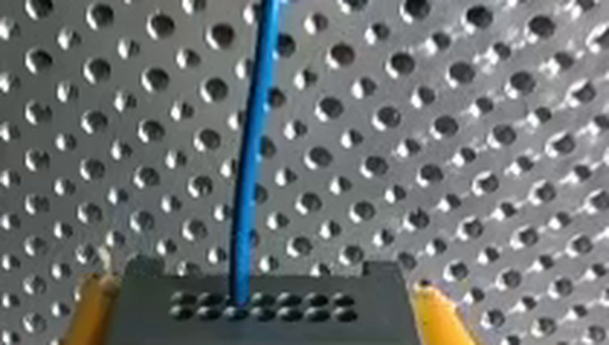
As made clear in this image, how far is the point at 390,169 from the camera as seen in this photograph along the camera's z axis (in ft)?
1.026

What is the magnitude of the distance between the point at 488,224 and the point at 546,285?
0.037m

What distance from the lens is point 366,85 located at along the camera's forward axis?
0.988 feet

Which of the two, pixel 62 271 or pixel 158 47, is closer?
pixel 158 47

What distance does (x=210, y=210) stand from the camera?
1.059ft

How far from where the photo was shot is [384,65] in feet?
0.957

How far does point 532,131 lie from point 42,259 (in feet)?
0.622

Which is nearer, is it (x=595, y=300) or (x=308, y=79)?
(x=308, y=79)

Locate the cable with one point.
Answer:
[259,76]

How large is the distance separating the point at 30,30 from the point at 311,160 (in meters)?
0.107

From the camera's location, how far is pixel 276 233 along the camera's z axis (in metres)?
0.328

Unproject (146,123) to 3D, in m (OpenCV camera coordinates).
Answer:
(-0.056, -0.018, 0.308)

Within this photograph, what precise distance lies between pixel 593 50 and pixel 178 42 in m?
0.134

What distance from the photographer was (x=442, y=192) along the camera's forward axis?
317mm

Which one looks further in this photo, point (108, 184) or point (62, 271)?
point (62, 271)

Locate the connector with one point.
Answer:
(265, 326)

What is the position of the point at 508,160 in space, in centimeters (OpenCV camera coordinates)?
(7.1, -0.4, 31.0)

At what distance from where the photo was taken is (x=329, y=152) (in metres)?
0.314

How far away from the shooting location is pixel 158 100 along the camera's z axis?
0.300m
